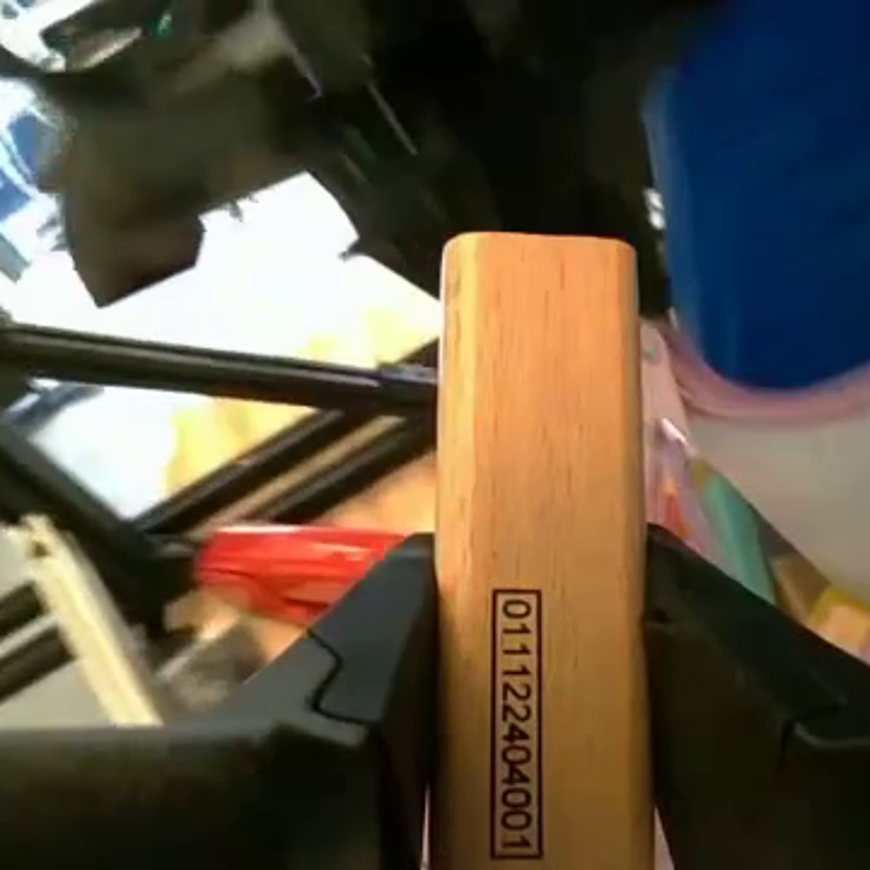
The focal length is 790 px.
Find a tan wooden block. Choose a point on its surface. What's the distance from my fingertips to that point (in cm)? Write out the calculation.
Where the fingertips would meet: pixel (538, 571), depth ≈ 10.9 cm
Tan wooden block: pixel (537, 532), depth ≈ 8.7 cm
Ahead = object depth − fingertip depth = 8.7 − 10.9 = -2.2 cm
Right of the fingertips ≈ -0.2 cm
Down from the fingertips ≈ -0.8 cm
Straight-line distance = √(ahead² + right² + down²) = √((-2.2)² + (-0.2)² + (-0.8)²) = 2.3 cm
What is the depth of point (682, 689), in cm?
7.5
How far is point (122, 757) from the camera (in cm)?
3.4
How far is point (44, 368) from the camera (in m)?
0.374
